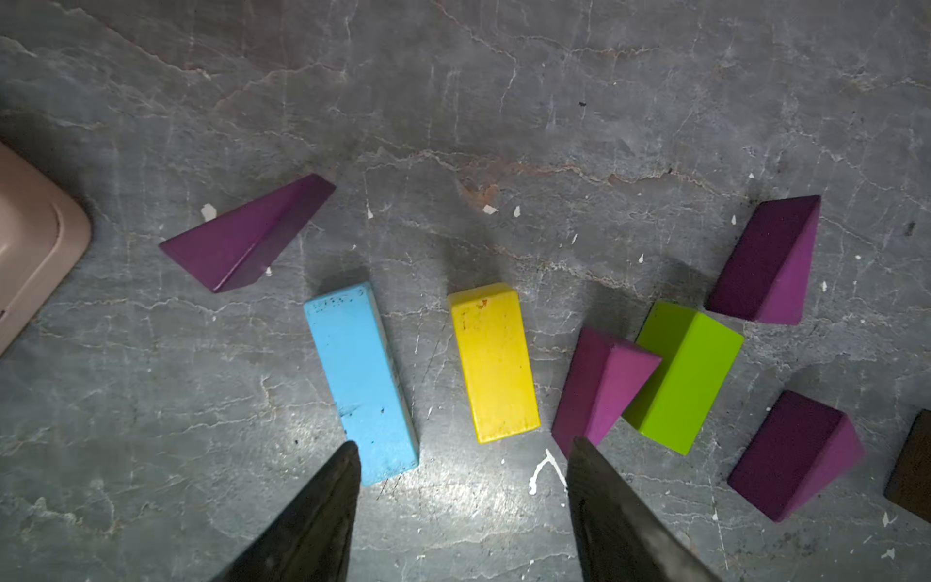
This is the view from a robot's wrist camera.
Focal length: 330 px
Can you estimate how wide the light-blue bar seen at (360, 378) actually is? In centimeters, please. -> About 2.9 cm across.
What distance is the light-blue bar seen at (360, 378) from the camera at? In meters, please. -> Close to 0.147 m.
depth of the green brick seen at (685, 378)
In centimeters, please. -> Around 15.1 cm.
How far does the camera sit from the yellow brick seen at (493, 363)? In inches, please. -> That's 5.5 in.
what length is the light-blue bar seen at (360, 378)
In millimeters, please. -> It measures roughly 86 mm.
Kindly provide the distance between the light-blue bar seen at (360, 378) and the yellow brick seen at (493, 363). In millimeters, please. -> Close to 61 mm.
